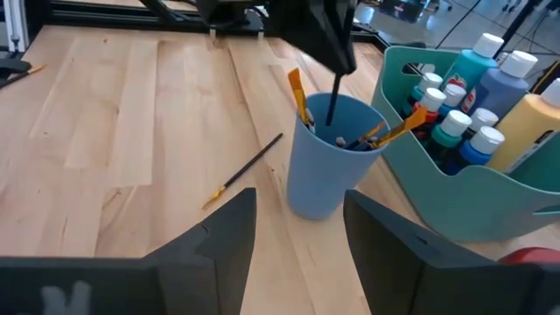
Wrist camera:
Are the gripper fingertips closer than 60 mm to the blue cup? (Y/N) N.
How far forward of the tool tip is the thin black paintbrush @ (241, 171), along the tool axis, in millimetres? 228 mm.
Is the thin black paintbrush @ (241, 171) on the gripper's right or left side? Left.
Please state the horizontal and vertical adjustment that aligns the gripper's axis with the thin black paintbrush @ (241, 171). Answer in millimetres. Left 55 mm, down 81 mm.
